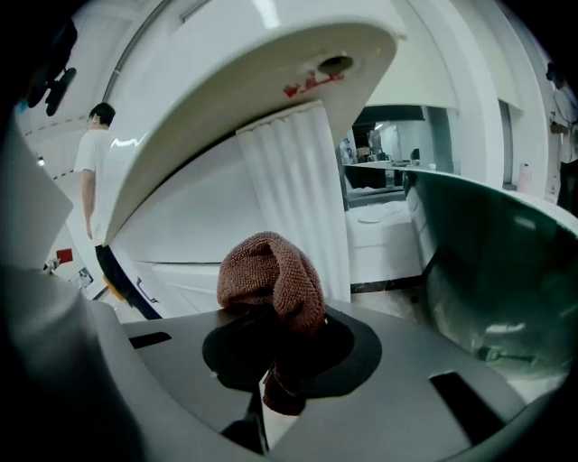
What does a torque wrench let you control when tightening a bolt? It lets you control how much turning force is applied to the bolt.
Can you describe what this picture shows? A gripper holds a bunched-up brown cloth in a mostly white room, with a dark green glossy object on the right and a person in a white top standing on the left.
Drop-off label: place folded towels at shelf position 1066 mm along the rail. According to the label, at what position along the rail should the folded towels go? 1066 mm
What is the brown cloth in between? The gripper's jaws
Taking depth into account, what's the distance between the spot at (320, 323) and the cloth at (273, 275)? Round it. Spell it out. Four centimetres.
Which has the larger distance to the camera, the spot at (380, 306) or the cloth at (273, 275)? The spot at (380, 306).
please estimate depth for the spot at (320, 323)
Round it. Spell it out. Seven centimetres.
Estimate the camera's range to the spot at (254, 268). Round it. Spell it out. Eight centimetres.
